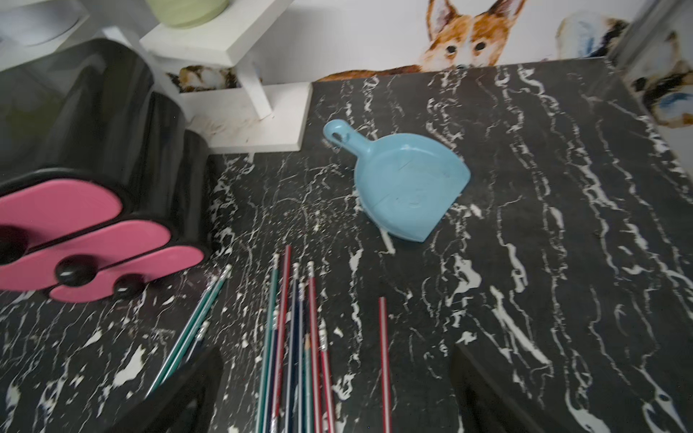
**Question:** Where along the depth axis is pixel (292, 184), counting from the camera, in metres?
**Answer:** approx. 0.369 m

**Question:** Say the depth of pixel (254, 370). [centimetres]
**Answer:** approx. 26.0 cm

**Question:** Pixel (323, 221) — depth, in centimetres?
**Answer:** approx. 33.1 cm

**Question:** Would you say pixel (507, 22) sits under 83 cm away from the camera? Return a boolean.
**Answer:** true

